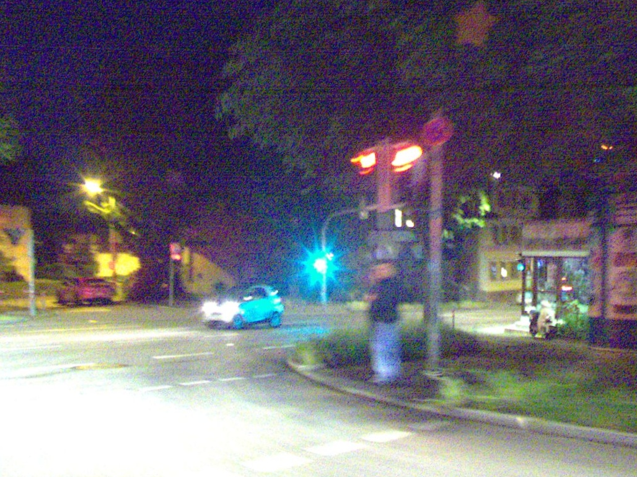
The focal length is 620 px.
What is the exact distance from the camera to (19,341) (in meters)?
14.1

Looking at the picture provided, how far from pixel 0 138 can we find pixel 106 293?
14856 millimetres

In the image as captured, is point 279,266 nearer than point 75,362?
No

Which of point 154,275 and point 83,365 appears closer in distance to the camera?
point 83,365

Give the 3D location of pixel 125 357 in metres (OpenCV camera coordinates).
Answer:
(-3.72, 2.23, 11.66)

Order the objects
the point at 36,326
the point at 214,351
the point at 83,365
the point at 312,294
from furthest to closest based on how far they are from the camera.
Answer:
the point at 312,294, the point at 36,326, the point at 214,351, the point at 83,365

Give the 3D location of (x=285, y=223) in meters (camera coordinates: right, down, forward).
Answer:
(-2.09, -0.90, 39.11)

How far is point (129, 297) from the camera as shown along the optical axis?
35.1m

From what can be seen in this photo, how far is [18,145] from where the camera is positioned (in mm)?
21811

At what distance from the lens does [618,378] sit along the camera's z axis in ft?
20.7

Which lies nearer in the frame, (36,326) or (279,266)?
(36,326)

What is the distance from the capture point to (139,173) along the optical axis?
130 feet

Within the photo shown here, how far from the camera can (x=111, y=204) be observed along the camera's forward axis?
132ft

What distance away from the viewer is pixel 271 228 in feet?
160

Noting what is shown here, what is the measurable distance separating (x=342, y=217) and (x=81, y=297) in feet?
53.2

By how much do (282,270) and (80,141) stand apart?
56.3ft

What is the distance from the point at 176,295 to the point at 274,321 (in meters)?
15.0

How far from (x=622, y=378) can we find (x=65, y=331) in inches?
575

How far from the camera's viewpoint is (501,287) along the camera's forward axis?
5331 centimetres

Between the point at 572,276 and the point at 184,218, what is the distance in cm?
3158

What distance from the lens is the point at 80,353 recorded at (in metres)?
12.4

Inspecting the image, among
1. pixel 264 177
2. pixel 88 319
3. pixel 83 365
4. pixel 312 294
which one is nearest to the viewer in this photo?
pixel 83 365

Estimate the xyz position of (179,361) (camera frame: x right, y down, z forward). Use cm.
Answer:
(-262, 224, 1137)
